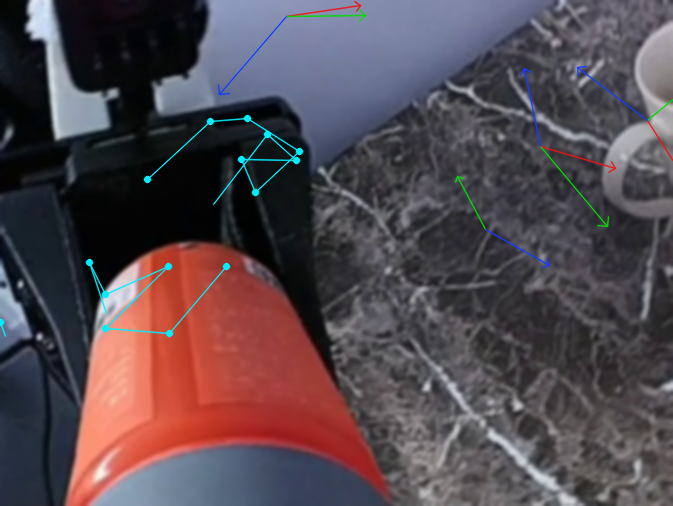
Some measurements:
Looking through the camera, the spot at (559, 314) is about 18.8 in away.
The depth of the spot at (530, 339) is 18.8 in.
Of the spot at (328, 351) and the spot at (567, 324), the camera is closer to the spot at (328, 351).
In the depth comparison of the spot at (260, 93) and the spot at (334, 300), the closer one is the spot at (334, 300).
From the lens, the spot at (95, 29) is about 6.1 in away.
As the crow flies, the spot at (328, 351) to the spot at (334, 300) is 16.6 in.
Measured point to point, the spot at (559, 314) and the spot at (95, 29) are 15.7 in apart.
